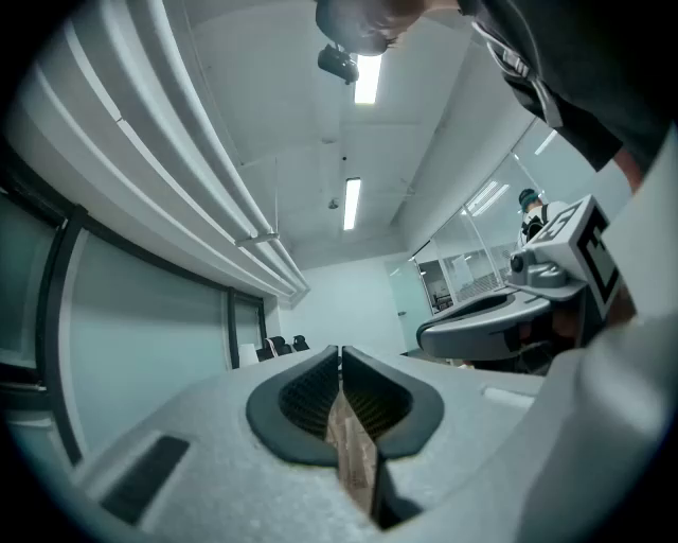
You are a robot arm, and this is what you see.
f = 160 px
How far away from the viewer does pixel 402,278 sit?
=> 388.2 cm
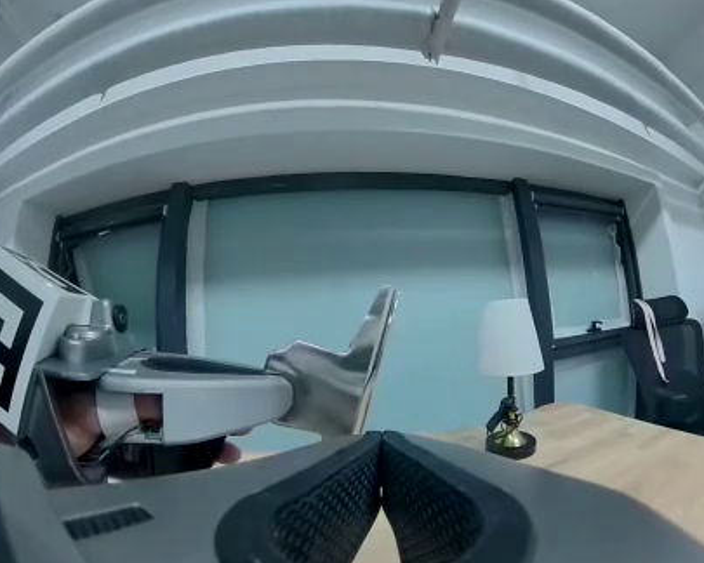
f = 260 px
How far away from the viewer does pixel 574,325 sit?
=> 116.5 cm
